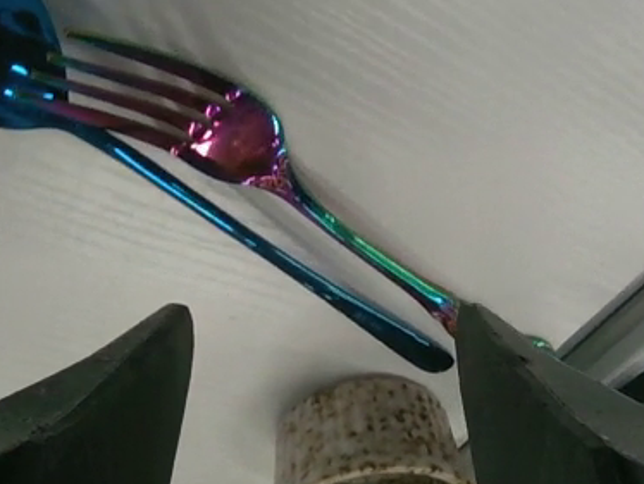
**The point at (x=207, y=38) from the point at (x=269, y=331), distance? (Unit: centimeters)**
10.1 cm

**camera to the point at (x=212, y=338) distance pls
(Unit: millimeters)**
223 mm

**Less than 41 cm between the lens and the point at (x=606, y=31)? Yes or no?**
yes

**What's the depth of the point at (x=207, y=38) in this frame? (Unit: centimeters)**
15.8 cm

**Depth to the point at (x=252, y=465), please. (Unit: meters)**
0.270 m

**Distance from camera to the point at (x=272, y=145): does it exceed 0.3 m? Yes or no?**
no

